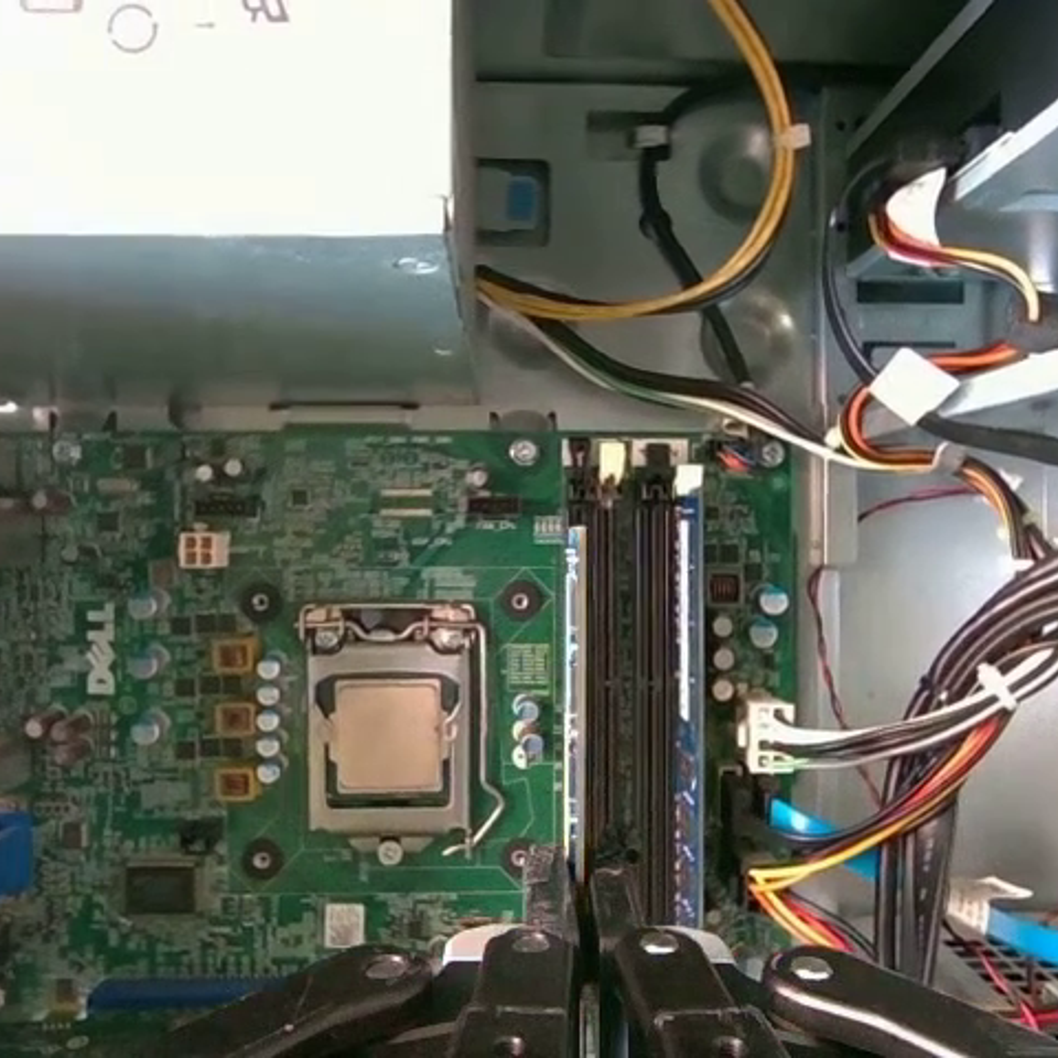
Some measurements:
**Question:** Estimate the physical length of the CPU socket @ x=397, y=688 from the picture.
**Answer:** around 6.7 centimetres

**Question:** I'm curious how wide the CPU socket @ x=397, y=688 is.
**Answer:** around 4.7 centimetres

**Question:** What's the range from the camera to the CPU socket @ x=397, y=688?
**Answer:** around 25.0 centimetres

